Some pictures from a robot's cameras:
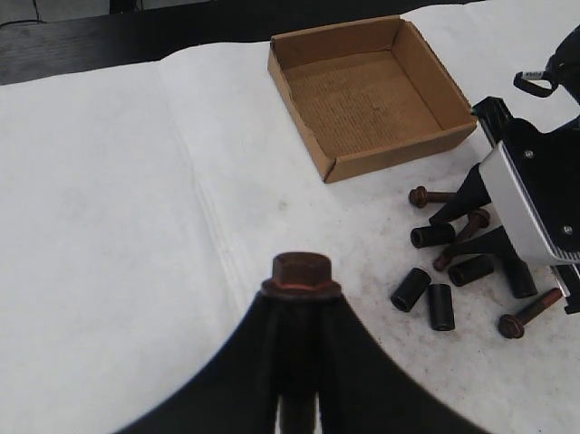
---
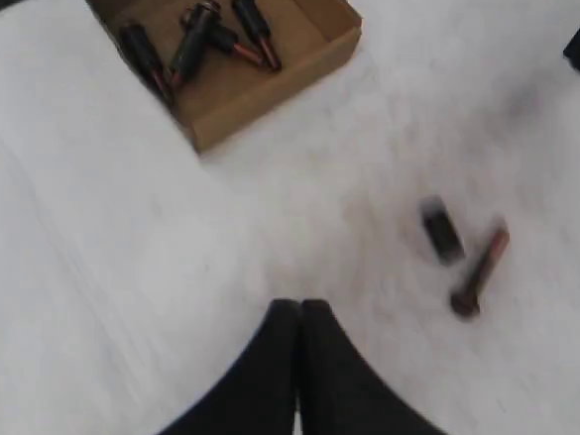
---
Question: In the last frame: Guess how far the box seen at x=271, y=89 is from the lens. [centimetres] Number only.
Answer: 44.4

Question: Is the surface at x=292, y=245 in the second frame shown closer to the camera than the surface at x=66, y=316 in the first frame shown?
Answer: no

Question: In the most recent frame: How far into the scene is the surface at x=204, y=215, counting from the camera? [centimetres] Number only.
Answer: 40.9

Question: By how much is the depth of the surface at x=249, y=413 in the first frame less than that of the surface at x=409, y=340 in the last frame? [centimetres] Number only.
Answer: 29.0

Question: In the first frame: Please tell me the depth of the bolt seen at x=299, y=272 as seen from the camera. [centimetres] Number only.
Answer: 10.9

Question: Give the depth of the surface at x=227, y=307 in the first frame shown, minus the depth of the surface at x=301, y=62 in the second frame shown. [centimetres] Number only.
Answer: -10.6

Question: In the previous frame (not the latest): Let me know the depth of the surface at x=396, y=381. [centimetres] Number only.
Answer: 7.5

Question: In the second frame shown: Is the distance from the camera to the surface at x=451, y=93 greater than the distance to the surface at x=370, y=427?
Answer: yes

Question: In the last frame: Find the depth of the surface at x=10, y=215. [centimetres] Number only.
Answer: 40.7

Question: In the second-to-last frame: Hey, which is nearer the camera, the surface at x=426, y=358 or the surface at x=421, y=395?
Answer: surface at x=421, y=395

